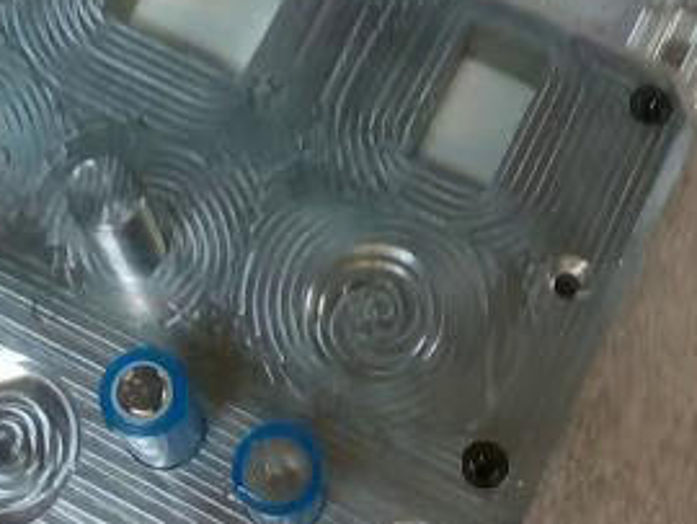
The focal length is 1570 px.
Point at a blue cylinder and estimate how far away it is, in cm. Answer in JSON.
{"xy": [145, 396], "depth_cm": 31.2}
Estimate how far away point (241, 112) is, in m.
0.377
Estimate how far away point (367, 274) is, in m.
0.363
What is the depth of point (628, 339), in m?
0.411
